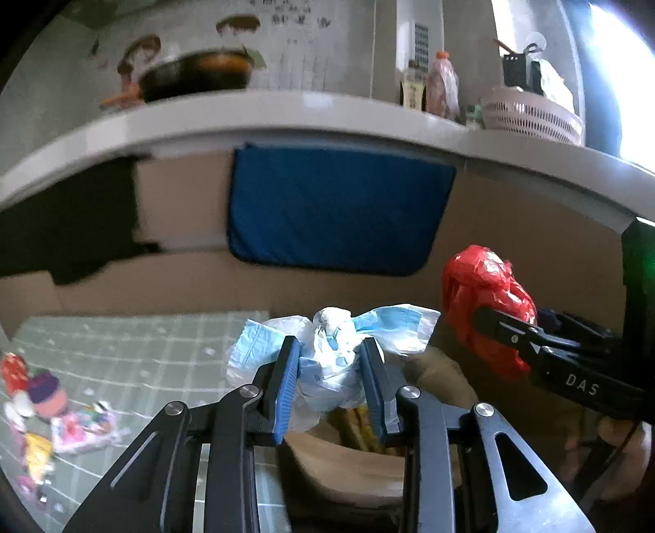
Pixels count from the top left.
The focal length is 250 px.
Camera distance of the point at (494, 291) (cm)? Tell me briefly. In camera coordinates, the point at (494, 291) has a depth of 13.7 centimetres.
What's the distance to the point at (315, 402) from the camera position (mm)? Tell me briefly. Along the camera's viewing axis, the point at (315, 402) is 116 millimetres out.
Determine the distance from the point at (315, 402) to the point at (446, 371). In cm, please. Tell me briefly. The Euclidean distance from the point at (315, 402) to the point at (446, 371) measures 24.5 centimetres.
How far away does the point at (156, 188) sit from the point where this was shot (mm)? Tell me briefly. The camera is separated from the point at (156, 188) by 292 millimetres.
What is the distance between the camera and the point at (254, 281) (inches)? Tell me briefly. In this image, the depth of the point at (254, 281) is roughly 15.9 inches.
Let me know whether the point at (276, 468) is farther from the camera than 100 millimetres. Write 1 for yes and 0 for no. 1
